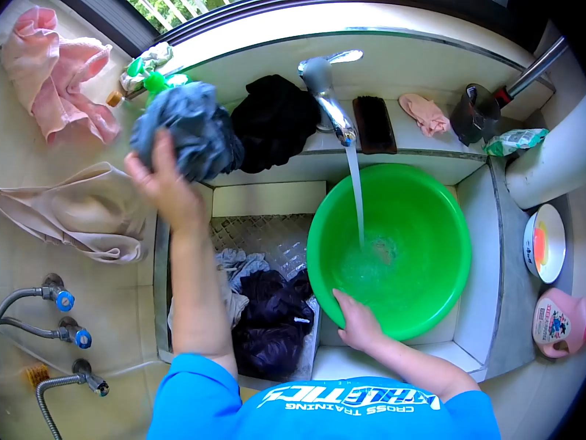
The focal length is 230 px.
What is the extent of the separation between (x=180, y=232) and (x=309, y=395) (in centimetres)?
24.3

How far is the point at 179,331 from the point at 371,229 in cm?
47.2

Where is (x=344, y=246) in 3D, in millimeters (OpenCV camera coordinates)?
(129, 66, 553)

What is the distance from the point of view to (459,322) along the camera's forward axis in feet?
1.51

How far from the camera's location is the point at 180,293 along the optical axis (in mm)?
240

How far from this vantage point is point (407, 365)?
11.36 inches

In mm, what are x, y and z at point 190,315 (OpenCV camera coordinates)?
(-126, 119, 242)

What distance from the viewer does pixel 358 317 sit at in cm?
39.6

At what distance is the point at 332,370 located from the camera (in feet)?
1.28

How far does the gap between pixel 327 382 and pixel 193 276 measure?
0.22 m

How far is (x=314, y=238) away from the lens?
453 mm

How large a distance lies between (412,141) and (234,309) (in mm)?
459

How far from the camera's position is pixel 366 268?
1.768 feet

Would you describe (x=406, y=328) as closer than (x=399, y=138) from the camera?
No

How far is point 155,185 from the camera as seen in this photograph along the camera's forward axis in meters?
0.21

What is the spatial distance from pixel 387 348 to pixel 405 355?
0.04m

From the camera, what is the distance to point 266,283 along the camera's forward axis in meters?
0.44

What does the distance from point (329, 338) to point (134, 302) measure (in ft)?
1.63

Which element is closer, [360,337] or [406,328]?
[360,337]

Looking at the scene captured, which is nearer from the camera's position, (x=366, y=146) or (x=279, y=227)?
(x=366, y=146)

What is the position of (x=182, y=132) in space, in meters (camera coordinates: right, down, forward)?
(-0.111, -0.091, 0.199)
